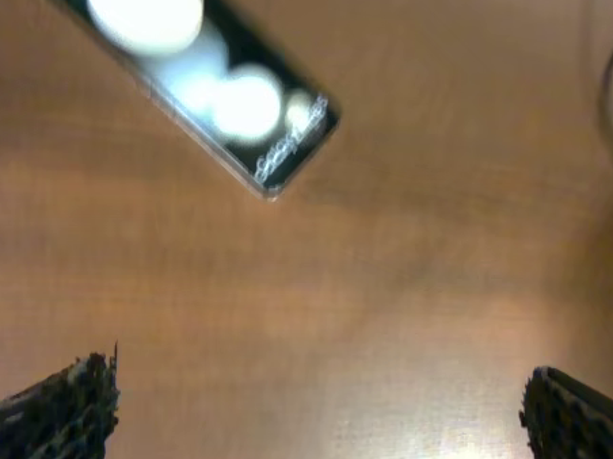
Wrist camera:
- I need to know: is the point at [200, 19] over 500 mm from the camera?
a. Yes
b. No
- b
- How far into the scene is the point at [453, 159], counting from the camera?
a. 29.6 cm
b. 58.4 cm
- a
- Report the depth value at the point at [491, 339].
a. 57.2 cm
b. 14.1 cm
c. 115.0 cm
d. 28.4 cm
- d
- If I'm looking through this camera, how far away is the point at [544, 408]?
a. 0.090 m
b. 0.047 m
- a
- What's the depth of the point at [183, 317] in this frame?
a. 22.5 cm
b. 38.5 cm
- a
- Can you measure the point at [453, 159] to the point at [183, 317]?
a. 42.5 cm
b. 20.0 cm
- b
